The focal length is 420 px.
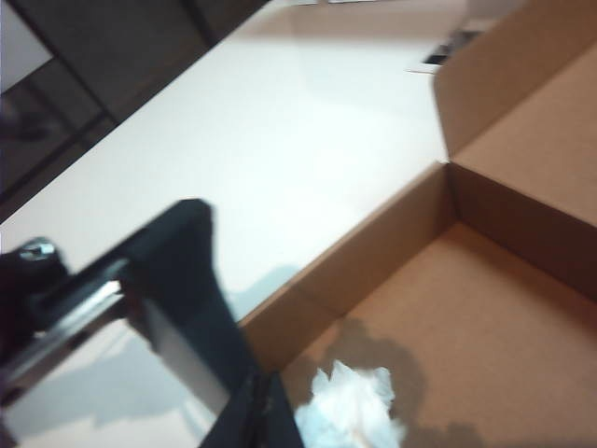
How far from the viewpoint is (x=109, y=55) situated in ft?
8.81

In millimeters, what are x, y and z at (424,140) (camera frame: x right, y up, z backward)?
(112, 76, -394)

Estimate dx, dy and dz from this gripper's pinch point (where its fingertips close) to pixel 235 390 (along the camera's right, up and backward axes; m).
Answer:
(-0.009, -0.007, -0.016)

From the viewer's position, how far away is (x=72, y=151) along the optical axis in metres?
2.53

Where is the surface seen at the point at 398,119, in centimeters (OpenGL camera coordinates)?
(9.7, 10.6, -43.4)

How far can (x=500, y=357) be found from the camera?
24.2cm

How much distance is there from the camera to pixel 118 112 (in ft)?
9.23

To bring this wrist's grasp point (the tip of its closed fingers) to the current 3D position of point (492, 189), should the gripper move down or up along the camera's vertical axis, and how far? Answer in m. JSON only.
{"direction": "up", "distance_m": 0.057}

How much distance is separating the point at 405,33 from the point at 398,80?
0.355 ft

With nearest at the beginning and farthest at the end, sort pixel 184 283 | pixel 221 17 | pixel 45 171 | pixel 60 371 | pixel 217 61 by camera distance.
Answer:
1. pixel 184 283
2. pixel 60 371
3. pixel 217 61
4. pixel 45 171
5. pixel 221 17

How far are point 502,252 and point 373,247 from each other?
0.280ft

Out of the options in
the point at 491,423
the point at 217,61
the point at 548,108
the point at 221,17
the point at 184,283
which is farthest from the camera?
the point at 221,17

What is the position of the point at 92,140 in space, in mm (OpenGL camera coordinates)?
(-1284, 500, -2595)

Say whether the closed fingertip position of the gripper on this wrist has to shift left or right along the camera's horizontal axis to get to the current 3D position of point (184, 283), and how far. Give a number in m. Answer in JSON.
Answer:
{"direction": "left", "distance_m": 0.024}

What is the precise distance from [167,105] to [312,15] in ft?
0.98

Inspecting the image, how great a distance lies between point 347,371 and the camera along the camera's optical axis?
9.53 inches

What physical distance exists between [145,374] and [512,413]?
280mm

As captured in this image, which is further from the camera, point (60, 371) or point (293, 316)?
point (60, 371)

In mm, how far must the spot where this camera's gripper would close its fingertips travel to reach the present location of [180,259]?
43

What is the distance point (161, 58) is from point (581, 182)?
307.5cm

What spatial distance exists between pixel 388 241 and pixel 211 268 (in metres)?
0.19

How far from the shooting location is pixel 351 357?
28.2 cm

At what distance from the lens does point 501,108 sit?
0.28 metres

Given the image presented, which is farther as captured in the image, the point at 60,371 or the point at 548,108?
the point at 60,371

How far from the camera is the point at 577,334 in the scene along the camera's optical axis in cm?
23.2

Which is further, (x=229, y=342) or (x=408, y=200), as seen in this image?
(x=408, y=200)

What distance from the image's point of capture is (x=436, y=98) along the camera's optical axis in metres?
0.26
